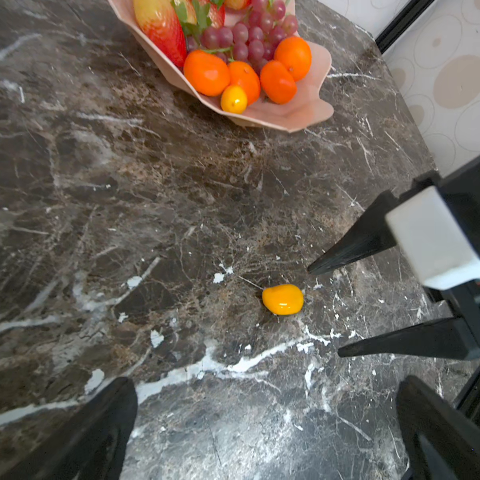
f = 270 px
For this image, determine the depth of the small oval yellow fruit at (x=282, y=299). Round it.
about 9 inches
Report the depth value at the pale pink fruit bowl. Round it.
about 12 inches
